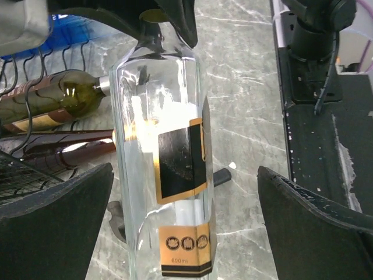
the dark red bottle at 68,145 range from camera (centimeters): 33.4
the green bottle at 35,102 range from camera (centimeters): 36.1
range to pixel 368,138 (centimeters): 32.1
